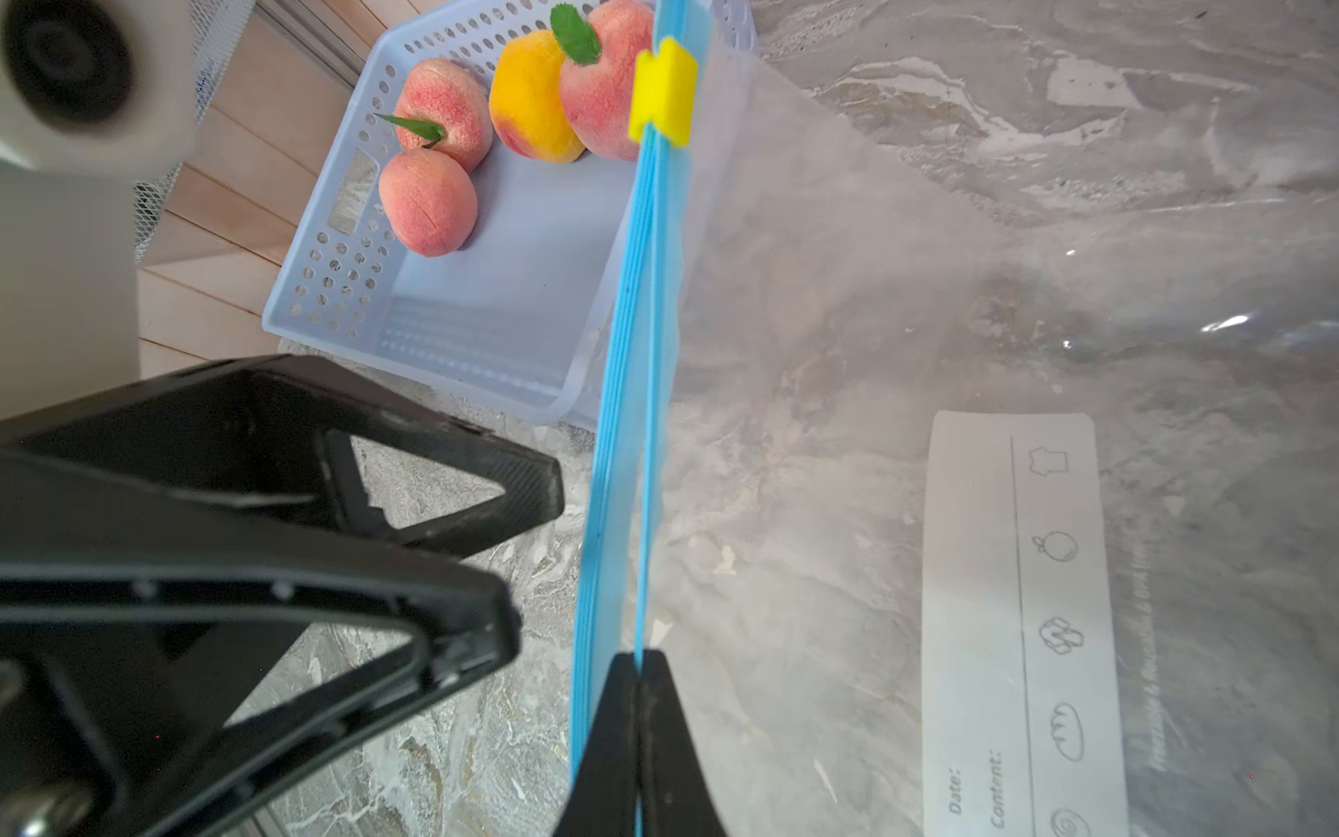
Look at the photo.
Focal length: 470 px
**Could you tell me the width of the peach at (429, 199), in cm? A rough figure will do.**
Approx. 7 centimetres.

